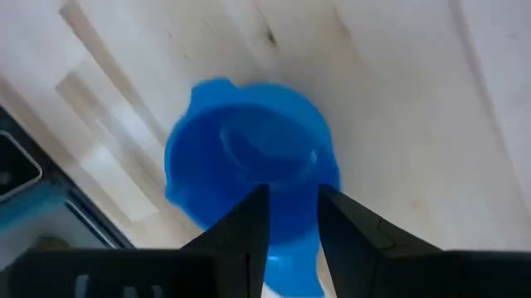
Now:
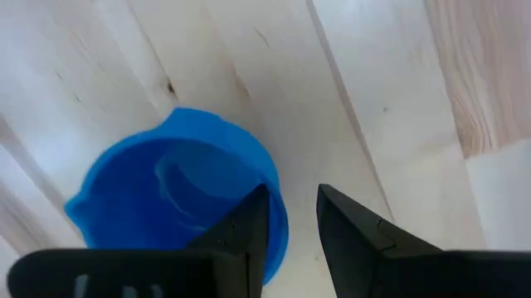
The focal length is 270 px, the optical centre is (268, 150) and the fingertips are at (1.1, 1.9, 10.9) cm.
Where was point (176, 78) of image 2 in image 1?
[277, 28]
